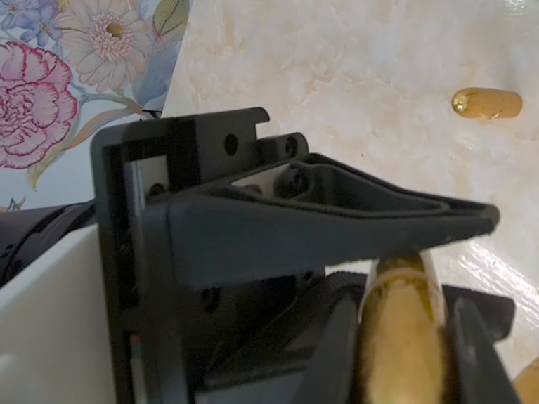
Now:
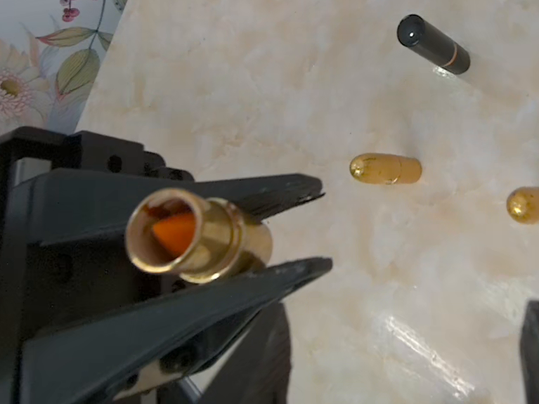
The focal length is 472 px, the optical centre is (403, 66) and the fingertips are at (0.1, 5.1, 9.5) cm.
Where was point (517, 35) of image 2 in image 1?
out of view
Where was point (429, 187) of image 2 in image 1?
[530, 122]
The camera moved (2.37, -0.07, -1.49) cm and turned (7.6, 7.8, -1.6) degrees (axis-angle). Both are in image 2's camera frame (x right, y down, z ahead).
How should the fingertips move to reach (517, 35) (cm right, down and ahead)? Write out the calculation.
Match in image 1: out of view, so can't triangulate
Depth by eye ≈ 33.4 cm
Right of the camera = (x - centre x) · depth / focal length = (517 - 403) · 33.4 / 472 = 8.1 cm
Down from the camera = (y - centre y) · depth / focal length = (35 - 66) · 33.4 / 472 = -2.2 cm
Offset = (right, down, depth) - fingertips = (8.1, -2.2, 33.4) - (0.1, 5.1, 9.5) = (8.0, -7.3, 23.9) cm
Is that point where the fingertips would close? no
